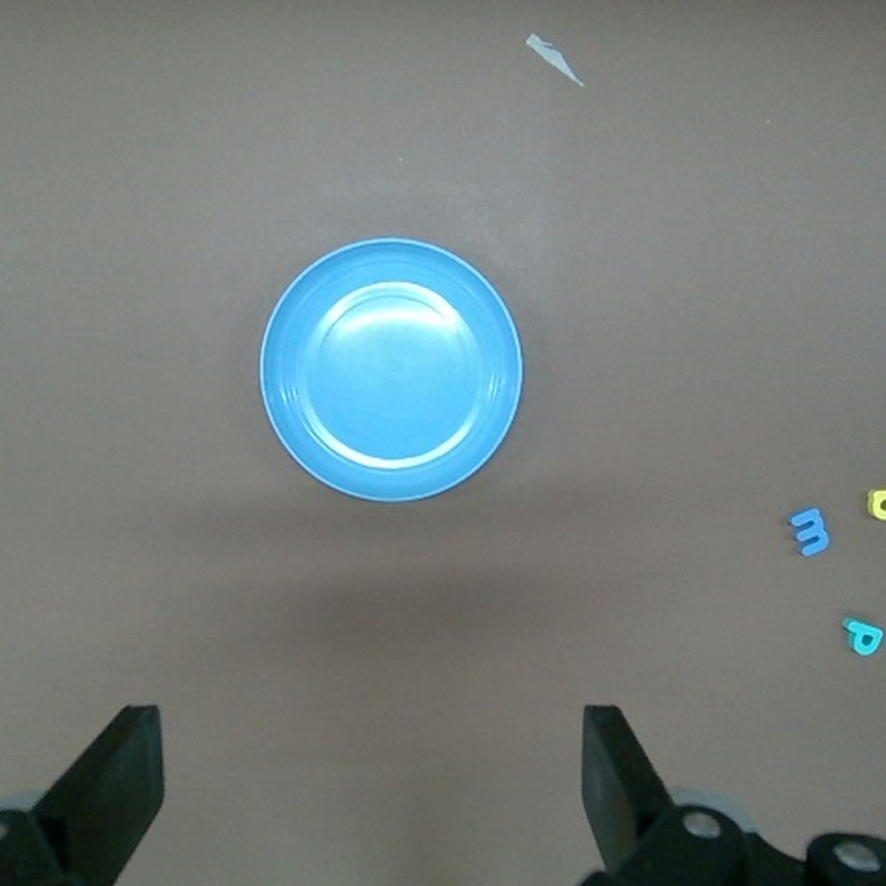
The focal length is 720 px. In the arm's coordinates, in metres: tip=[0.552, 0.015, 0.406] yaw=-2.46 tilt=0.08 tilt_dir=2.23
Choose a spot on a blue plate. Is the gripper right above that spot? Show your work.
Blue plate: pixel (390, 349)
Going straight down, the gripper lands at: (407, 443)
Gap right in the picture ≈ -0.011 m
Gap up in the picture ≈ 0.073 m
Picture right, in the arm's axes = (cos(yaw), sin(yaw)) = (cos(-2.46), sin(-2.46)) = (-0.777, -0.630)
Picture up, in the arm's axes = (-sin(yaw), cos(yaw)) = (0.630, -0.777)
Move = gap right * picture right + gap up * picture up = -0.011 * (-0.777, -0.630) + 0.073 * (0.630, -0.777) = (0.055, -0.050) m
Goal = tip + move = (0.552, 0.015) + (0.055, -0.050) = (0.607, -0.035) m
Distance to move = sqrt(0.055^2 + (-0.050)^2) = 0.074 m
Lined up (within 0.02 m)? 0.074 >= 0.02, so no
